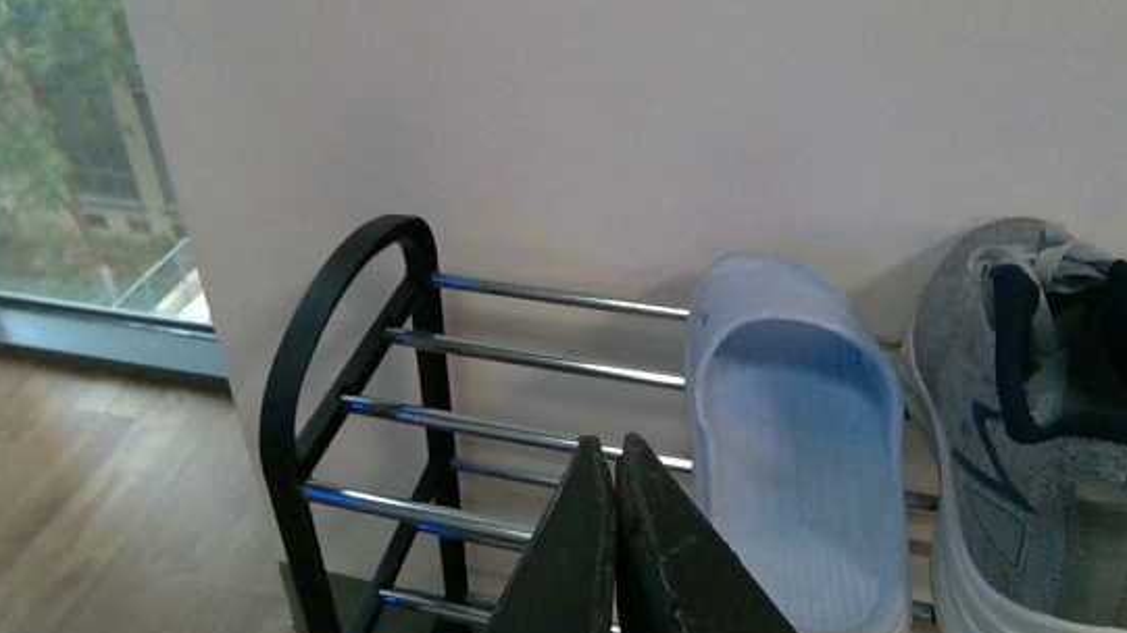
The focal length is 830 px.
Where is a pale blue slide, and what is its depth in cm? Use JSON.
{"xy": [792, 394], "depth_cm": 40.0}
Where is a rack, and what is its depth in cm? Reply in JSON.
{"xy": [428, 348], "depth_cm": 46.2}
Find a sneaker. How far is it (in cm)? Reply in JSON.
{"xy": [1071, 534], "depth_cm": 24.1}
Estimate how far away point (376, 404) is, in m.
0.42
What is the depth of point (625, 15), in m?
0.44
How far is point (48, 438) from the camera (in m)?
1.18
